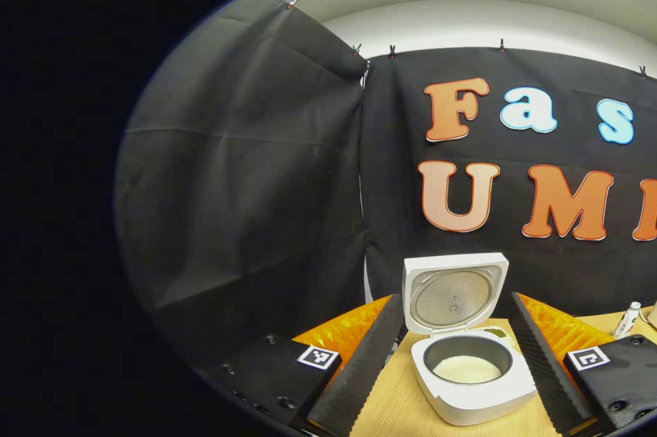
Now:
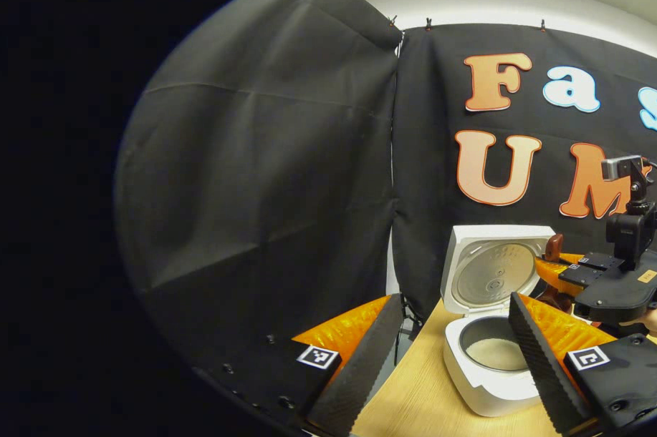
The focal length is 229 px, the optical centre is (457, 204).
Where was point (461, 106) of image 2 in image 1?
[422, 137]
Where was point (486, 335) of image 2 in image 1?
[451, 353]
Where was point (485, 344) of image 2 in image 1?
[450, 362]
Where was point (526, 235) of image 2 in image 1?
[475, 263]
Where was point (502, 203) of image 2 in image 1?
[466, 229]
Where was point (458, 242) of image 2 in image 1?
[409, 273]
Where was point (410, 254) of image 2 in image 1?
[385, 280]
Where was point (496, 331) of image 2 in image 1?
[462, 349]
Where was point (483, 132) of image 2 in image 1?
[443, 162]
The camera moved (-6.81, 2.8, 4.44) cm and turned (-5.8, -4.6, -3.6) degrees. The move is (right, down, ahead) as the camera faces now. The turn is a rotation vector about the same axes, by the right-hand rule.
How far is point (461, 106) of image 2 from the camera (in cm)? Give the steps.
Match in image 1: (422, 137)
Lens distortion: too large to triangulate
Depth ≈ 84.7 cm
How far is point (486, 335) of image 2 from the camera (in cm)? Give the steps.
Match in image 1: (451, 353)
Lens distortion: too large to triangulate
Depth ≈ 51.8 cm
